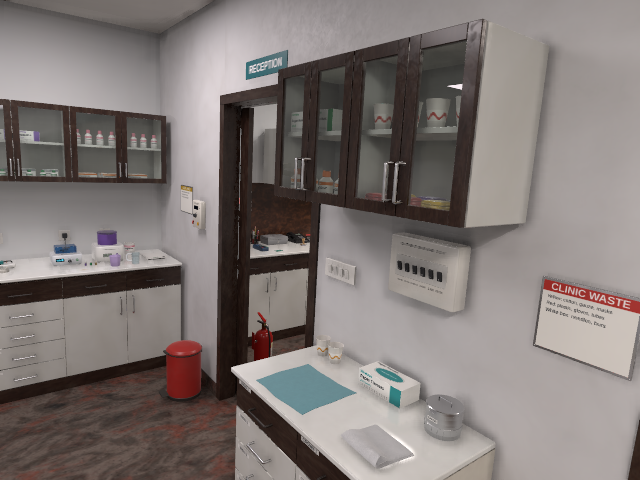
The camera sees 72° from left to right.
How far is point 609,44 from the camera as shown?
43.91 inches

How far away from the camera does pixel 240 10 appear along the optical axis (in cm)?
262.1

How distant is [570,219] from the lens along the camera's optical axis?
47.88 inches

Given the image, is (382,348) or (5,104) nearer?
(382,348)

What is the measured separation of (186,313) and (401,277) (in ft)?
8.297

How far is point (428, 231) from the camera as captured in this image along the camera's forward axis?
160.9cm

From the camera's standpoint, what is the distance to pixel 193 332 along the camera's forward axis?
3.575 metres

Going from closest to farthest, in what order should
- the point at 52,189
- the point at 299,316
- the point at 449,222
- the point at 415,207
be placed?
the point at 449,222
the point at 415,207
the point at 52,189
the point at 299,316

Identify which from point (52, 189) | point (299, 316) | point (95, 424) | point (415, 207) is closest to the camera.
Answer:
point (415, 207)

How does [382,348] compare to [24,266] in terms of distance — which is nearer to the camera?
[382,348]

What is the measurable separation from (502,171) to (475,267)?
15.20 inches

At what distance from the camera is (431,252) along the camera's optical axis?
1515 millimetres

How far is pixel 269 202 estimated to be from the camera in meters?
4.707

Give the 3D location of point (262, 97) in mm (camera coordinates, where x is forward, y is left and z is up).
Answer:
(2460, 320, 793)

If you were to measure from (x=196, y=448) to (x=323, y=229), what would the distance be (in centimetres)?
162.3

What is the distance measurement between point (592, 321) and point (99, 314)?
3.206 m

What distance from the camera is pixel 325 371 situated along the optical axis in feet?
6.114

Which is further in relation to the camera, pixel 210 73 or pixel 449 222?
pixel 210 73

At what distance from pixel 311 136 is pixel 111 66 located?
109.97 inches

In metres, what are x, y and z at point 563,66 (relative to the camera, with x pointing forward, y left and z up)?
(1.206, -0.664, 0.473)

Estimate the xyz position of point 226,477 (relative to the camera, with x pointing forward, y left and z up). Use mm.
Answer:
(2451, 518, -1316)

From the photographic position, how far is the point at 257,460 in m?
1.782

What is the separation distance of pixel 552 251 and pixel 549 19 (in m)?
0.646
